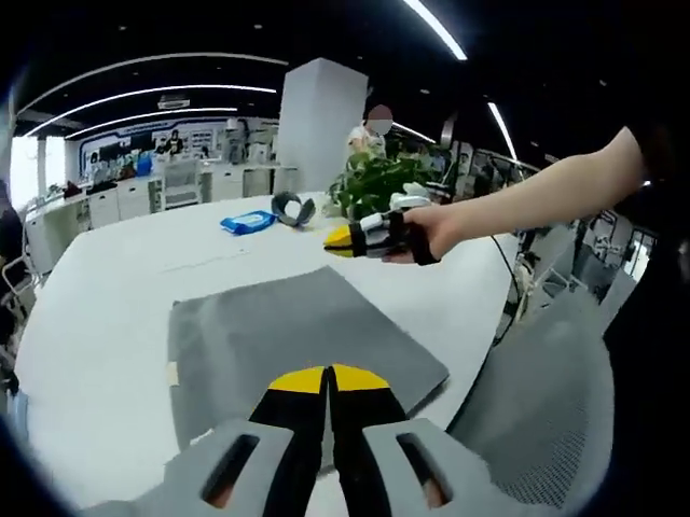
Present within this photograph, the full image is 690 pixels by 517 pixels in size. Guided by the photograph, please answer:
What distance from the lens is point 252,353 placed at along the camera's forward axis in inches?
11.57

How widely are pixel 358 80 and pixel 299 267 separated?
386.8 centimetres

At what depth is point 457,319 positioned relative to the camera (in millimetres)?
424

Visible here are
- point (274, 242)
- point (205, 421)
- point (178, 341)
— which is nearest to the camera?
point (205, 421)

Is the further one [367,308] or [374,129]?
[374,129]

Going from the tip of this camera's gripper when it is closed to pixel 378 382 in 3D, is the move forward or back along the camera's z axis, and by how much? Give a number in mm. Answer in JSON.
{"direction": "back", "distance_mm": 31}

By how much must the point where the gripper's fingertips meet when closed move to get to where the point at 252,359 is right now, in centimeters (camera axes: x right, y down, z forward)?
(-11.6, 8.6, 16.1)

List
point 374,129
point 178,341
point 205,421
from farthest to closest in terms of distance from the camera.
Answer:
point 374,129 > point 178,341 > point 205,421

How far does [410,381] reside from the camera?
283mm

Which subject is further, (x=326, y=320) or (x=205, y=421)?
(x=326, y=320)

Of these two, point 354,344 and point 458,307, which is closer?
point 354,344

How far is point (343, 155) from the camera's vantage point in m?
3.328

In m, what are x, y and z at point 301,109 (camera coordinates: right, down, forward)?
(-0.545, -2.345, 2.905)

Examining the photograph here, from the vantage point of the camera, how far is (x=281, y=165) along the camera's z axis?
3.110m

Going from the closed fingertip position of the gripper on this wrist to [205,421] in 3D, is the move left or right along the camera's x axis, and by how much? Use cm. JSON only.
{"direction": "left", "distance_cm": 15.0}

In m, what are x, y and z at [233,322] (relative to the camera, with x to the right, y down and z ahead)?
(-0.171, 0.100, 0.342)

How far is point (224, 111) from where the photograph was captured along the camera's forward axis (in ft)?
14.570

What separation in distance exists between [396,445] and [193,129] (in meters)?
6.481

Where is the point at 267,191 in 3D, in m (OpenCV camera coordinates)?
(-1.331, -1.370, 4.126)

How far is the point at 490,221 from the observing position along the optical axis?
23.4 cm

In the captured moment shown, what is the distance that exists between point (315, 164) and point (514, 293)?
2986mm

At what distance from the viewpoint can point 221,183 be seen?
7.831 ft

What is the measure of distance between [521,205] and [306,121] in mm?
3381

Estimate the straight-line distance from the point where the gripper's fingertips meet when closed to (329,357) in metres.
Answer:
0.209

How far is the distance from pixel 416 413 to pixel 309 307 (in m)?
0.257

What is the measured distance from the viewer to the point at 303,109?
112.67 inches

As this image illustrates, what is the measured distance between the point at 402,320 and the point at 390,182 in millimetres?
509
